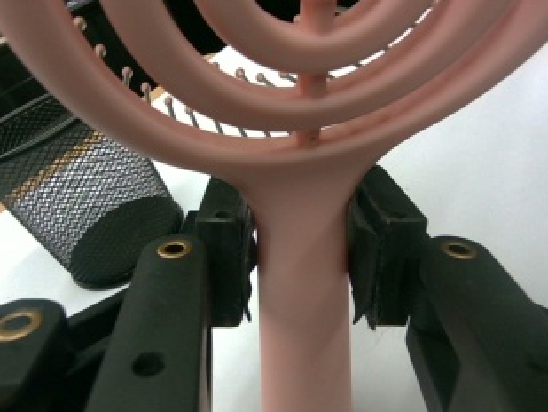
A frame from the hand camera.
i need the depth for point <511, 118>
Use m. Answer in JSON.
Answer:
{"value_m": 0.244}
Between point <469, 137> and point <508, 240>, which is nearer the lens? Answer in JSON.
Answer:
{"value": "point <508, 240>"}
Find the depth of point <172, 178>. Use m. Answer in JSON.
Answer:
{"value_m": 0.316}
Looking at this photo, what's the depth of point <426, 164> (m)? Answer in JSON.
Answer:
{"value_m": 0.235}
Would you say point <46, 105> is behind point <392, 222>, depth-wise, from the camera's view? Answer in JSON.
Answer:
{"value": true}
